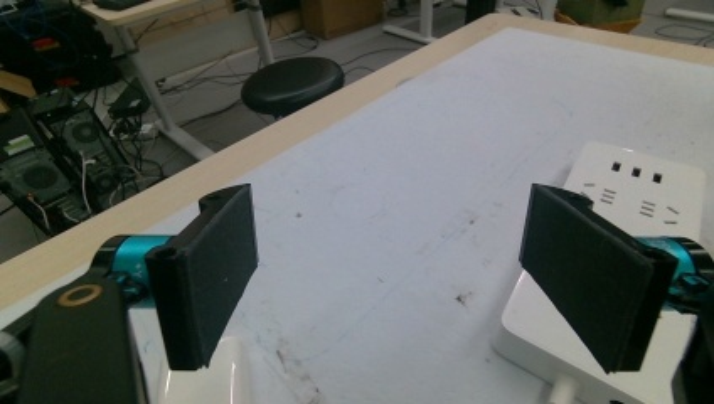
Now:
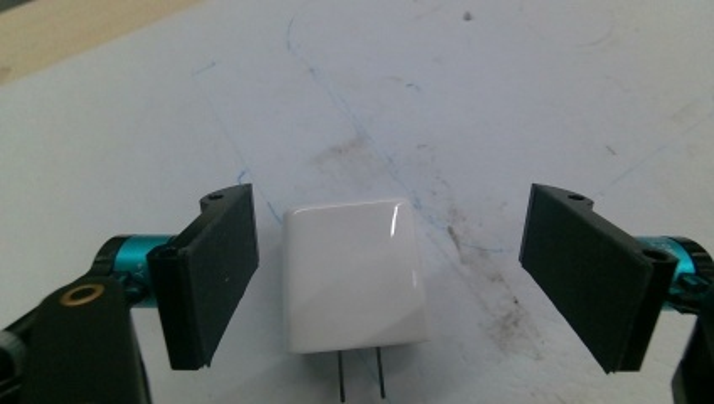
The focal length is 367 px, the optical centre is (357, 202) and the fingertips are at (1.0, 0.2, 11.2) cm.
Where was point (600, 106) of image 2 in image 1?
[374, 253]
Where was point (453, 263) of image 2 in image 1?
[279, 373]
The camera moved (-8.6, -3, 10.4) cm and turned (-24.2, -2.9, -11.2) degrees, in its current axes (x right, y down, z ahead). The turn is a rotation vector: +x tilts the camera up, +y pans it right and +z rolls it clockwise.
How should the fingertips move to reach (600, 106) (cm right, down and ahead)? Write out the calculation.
Same point in image 1: (374, 253)
Lens distortion: small
Corrected for the turn = (374, 253) rotated by (24.2, 2.9, 11.2) degrees = (399, 100)
Disparity in x = 399 − 600 = -201 px
Pixels from centre = 399 − 357 = 42 px
Depth = (focal length × move right − pixels from centre × move ahead) ÷ disparity = (367 × (-8.6) − 42 × 10.4) ÷ (-201) = (-3156.2 − 436.8) ÷ (-201) = -3593 ÷ (-201) = 17.9 cm
Right of the camera = (x − centre x) × depth ÷ focal length = (600 − 357) × 17.9 ÷ 367 = 11.9 cm
Down from the camera = (y − centre y) × depth ÷ focal length = (106 − 202) × 17.9 ÷ 367 = -4.7 cm
Offset = (right, down, depth) − fingertips = (11.9, -4.7, 17.9) − (1.0, 0.2, 11.2) = (10.9, -4.9, 6.7) cm
Between the fingers? no
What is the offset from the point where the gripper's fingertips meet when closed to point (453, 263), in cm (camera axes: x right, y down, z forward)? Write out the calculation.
Same point in image 1: (279, 373)
Lens distortion: small
Corrected for the turn = (279, 373) rotated by (24.2, 2.9, 11.2) degrees = (290, 193)
Disparity in x = 290 − 453 = -163 px
Pixels from centre = 290 − 357 = -67 px
Depth = (focal length × move right − pixels from centre × move ahead) ÷ disparity = (367 × (-8.6) − (-67) × 10.4) ÷ (-163) = (-3156.2 − (-696.8)) ÷ (-163) = -2459.4 ÷ (-163) = 15.1 cm
Right of the camera = (x − centre x) × depth ÷ focal length = (453 − 357) × 15.1 ÷ 367 = 3.9 cm
Down from the camera = (y − centre y) × depth ÷ focal length = (263 − 202) × 15.1 ÷ 367 = 2.5 cm
Offset = (right, down, depth) − fingertips = (3.9, 2.5, 15.1) − (1.0, 0.2, 11.2) = (2.9, 2.3, 3.9) cm
Between the fingers? no
